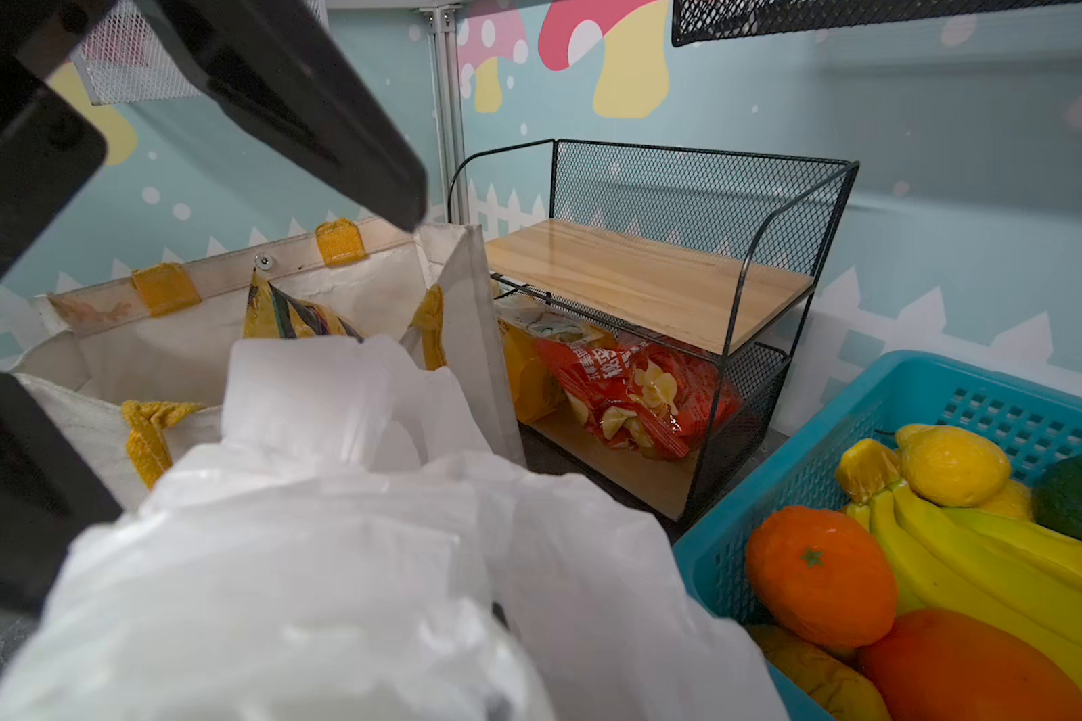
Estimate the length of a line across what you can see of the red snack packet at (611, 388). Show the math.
Physical size: about 14.7 cm
Edge pixels: (553, 373), (709, 414)
Apparent size = sqrt((709 - 553)^2 + (414 - 373)^2) = 161 px
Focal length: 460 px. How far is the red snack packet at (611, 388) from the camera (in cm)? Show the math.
Distance from the camera = focal length * physical size / apparent size = 460 * 14.7 / 161 = 42.0 cm
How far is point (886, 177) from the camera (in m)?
0.377
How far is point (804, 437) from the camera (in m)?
0.319
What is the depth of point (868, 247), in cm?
40.1
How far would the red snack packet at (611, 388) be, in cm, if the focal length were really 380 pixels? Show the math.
Distance from the camera = focal length * physical size / apparent size = 380 * 14.7 / 161 = 34.7 cm
